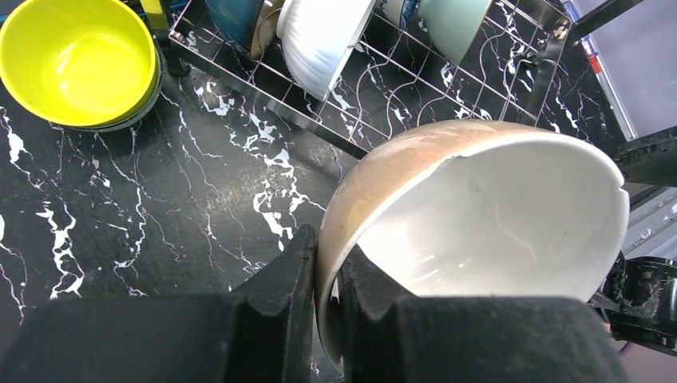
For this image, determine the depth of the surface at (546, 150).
11.3 centimeters

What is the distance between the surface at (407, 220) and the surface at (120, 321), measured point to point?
14.1 centimeters

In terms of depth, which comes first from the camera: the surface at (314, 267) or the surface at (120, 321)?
the surface at (120, 321)

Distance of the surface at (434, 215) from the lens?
16.2 centimeters

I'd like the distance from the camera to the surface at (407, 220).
16.2 centimeters

